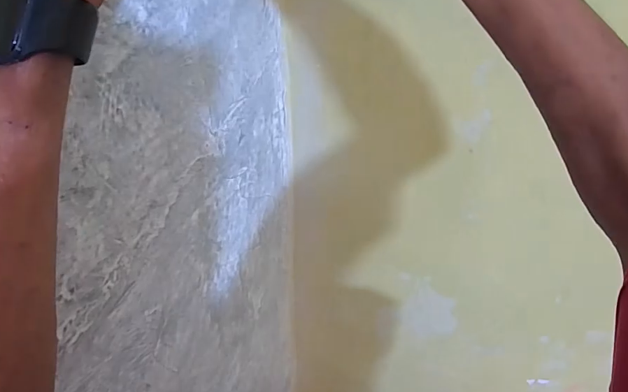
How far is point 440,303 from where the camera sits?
0.719m

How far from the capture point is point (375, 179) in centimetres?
60.5

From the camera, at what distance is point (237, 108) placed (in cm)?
43.3

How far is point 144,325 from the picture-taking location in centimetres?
36.0

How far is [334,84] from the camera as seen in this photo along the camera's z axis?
0.524 metres

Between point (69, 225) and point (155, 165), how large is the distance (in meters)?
0.095

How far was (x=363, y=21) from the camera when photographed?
446mm

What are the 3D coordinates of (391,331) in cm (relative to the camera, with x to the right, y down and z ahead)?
(16.3, 27.3, 83.8)

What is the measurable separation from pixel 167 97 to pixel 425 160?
35.0 centimetres

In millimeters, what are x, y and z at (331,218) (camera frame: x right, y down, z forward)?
(28, 36, 696)

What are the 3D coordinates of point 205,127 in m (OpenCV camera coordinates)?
(-0.098, -0.064, 0.381)

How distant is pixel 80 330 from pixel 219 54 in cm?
26.5

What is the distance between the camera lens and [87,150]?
245 mm

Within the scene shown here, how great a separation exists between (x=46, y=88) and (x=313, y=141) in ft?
1.573

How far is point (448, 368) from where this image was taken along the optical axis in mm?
838

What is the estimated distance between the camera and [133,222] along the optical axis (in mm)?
311
